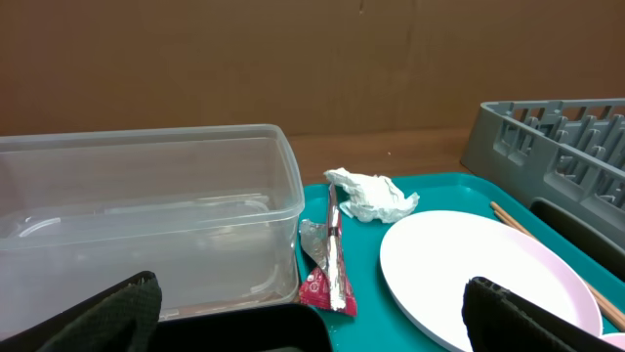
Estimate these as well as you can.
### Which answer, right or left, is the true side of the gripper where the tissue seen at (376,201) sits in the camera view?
Right

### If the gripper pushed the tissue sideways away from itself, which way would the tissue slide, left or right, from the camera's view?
Right

